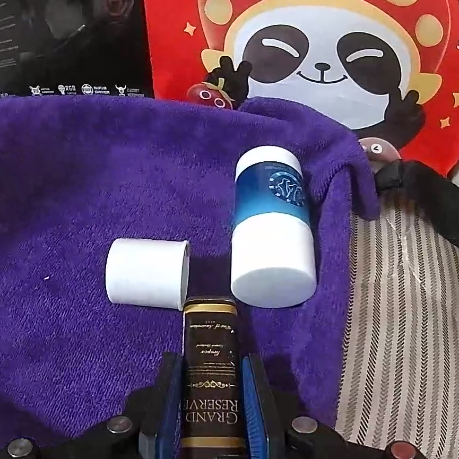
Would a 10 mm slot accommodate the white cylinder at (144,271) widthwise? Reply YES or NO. NO
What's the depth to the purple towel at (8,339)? Around 134 mm
